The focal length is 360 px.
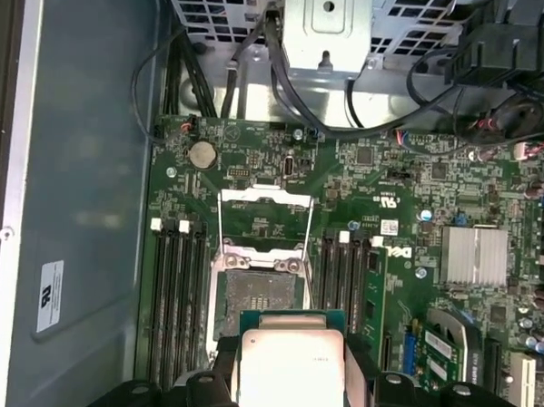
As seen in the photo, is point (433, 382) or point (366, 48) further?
point (433, 382)

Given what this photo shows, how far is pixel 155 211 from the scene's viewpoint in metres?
0.27

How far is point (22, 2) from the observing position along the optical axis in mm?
127

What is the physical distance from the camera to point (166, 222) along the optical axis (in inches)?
10.21

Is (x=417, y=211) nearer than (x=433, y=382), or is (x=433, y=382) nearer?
(x=433, y=382)

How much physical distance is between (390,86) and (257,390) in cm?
24.8

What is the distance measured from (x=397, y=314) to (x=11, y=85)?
0.27 metres

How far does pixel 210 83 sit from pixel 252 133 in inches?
2.38

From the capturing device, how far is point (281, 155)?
0.28 m

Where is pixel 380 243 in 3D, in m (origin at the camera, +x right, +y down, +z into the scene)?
(0.075, 0.028, 0.252)

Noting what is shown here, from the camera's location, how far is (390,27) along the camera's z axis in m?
0.25

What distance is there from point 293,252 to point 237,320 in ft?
0.22

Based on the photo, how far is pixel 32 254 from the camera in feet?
0.48

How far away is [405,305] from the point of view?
0.891 ft

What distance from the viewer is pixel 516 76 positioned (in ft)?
0.69

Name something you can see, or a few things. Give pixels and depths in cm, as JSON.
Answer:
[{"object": "finned silver heatsink", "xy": [474, 256], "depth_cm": 26.2}, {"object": "cpu cover", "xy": [264, 191], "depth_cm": 22.5}]

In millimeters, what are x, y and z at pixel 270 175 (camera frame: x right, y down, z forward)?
(-1, -21, 275)
